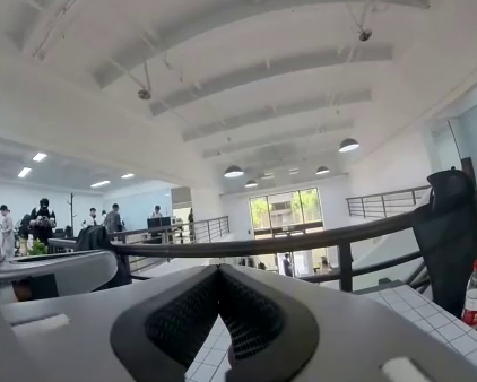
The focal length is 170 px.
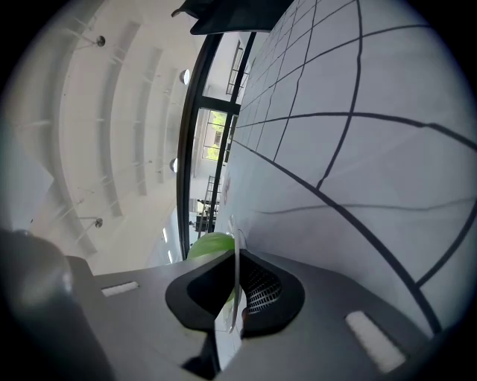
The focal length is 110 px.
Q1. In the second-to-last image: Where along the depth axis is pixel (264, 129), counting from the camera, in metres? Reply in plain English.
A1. Estimated at 4.71 m.

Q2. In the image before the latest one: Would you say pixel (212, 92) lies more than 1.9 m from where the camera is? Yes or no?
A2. yes

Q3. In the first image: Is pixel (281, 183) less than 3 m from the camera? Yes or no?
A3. no

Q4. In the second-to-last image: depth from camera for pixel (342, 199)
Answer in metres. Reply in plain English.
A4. 5.77 m or so.

